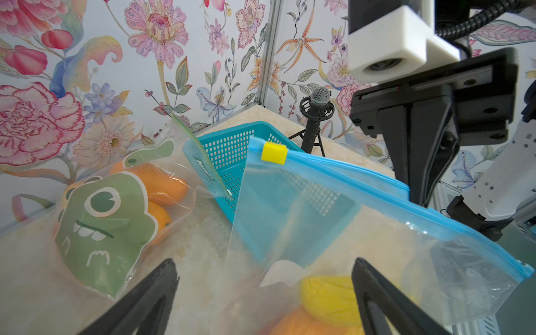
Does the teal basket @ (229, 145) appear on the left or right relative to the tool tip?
left
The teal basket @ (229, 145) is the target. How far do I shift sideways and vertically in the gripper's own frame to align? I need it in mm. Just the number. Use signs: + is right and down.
[-99, 105]
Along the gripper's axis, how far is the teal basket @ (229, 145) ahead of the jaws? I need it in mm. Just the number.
420
